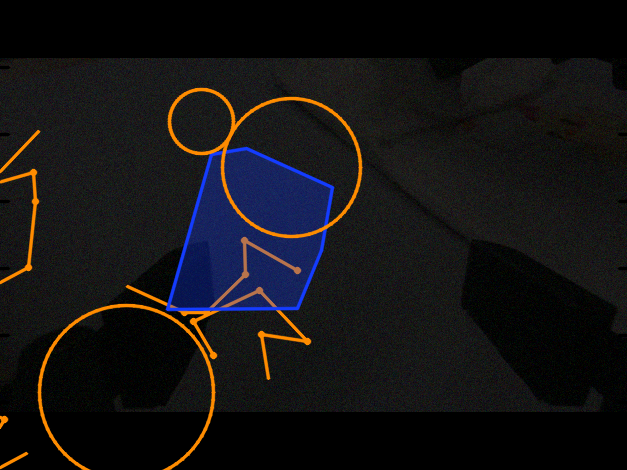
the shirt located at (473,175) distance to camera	240 millimeters
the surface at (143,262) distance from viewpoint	181 millimeters
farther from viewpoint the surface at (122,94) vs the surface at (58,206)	the surface at (122,94)
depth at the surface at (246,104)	284 millimeters
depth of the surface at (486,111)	297 millimeters
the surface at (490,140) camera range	268 millimeters
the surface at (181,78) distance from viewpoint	304 millimeters
